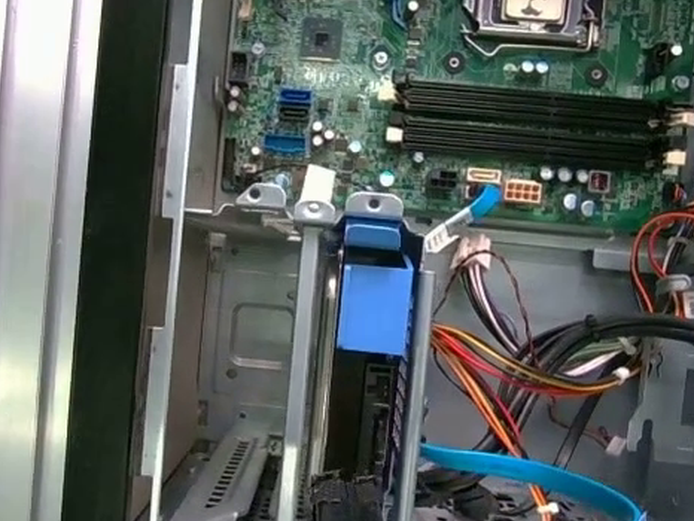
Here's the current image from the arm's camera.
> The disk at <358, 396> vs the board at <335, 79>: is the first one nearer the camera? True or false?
True.
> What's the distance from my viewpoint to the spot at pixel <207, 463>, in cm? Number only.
27.1
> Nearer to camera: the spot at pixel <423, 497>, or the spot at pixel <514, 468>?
spot at pixel <514, 468>
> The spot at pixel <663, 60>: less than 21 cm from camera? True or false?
False.
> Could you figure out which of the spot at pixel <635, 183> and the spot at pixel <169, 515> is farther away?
spot at pixel <635, 183>
